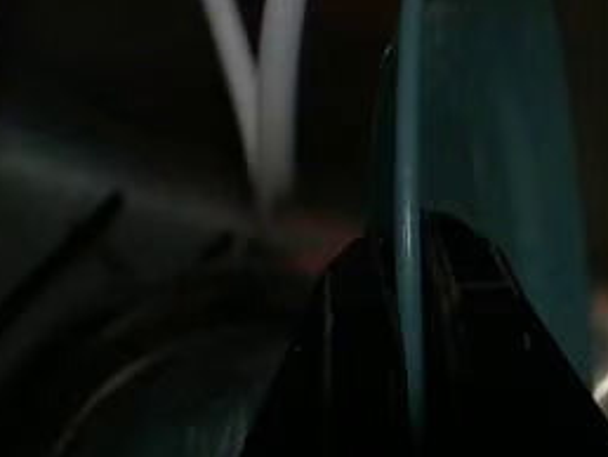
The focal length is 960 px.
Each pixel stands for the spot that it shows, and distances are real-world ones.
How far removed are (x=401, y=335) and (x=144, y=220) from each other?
38.6 centimetres

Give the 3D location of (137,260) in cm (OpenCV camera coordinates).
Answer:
(-7.7, 1.4, 45.1)

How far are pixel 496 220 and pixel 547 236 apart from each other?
0.03 metres

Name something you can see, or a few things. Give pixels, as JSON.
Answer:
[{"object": "teal plate", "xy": [474, 151]}]

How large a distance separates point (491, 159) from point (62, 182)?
274 mm

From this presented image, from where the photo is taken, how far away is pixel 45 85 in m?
0.42

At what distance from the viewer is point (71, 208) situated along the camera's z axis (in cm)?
44.5

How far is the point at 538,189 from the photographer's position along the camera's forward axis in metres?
0.24

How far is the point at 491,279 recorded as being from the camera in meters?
0.09

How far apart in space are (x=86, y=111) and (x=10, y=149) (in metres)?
0.04

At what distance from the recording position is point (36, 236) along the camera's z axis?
435 mm

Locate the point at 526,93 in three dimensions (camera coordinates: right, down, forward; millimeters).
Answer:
(56, -34, 236)

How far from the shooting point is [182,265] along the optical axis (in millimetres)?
459

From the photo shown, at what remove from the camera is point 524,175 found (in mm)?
236

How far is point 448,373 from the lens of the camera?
0.08 meters
